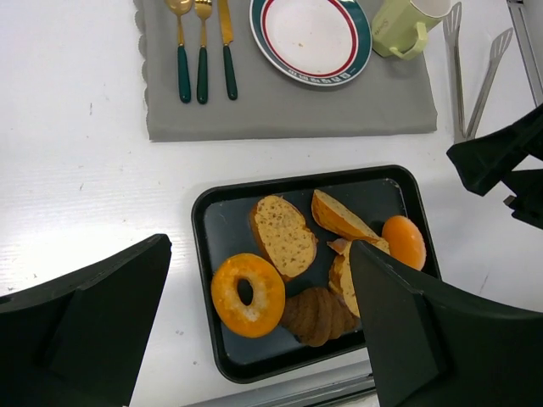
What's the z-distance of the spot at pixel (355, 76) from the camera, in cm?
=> 50.9 cm
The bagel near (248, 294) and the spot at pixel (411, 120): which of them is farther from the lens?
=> the spot at pixel (411, 120)
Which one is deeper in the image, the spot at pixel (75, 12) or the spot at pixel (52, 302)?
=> the spot at pixel (75, 12)
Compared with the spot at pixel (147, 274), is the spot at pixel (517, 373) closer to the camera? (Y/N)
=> Y
